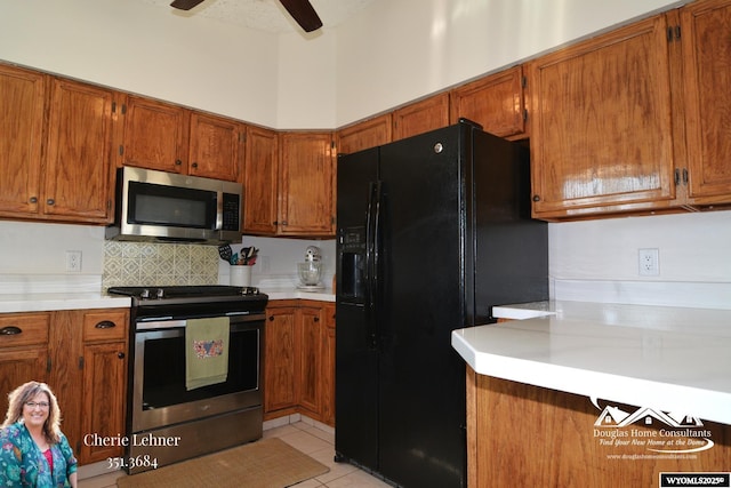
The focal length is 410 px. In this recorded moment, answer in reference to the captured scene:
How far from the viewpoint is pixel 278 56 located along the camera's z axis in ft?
10.7

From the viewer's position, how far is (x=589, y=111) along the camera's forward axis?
1802mm

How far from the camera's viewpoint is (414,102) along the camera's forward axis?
8.50 feet

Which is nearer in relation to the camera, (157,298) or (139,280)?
(157,298)

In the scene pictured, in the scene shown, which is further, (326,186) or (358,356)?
(326,186)

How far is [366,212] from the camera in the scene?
7.07ft

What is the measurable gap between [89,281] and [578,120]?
9.60 ft

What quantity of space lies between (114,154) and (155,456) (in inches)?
69.2

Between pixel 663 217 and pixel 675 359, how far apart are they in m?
1.36

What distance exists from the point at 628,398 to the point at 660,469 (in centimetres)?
26

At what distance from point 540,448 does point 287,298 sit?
86.6 inches

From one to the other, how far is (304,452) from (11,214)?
209cm

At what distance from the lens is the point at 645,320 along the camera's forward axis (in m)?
1.35

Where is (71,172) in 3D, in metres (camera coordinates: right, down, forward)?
(-1.67, -0.41, 2.32)

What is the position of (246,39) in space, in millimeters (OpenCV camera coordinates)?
(-907, -1553, 3104)

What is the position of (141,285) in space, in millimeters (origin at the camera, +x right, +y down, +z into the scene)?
(-1531, 281, 2787)

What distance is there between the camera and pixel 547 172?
1.94 meters

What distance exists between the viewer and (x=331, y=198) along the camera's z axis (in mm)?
3146

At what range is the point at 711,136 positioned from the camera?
4.94ft

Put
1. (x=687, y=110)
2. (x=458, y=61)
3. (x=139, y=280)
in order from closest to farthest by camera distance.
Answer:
(x=687, y=110) < (x=458, y=61) < (x=139, y=280)

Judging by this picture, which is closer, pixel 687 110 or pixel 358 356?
pixel 687 110

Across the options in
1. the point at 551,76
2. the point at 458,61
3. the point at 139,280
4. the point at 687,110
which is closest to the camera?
the point at 687,110

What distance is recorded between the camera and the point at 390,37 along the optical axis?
2.74 metres
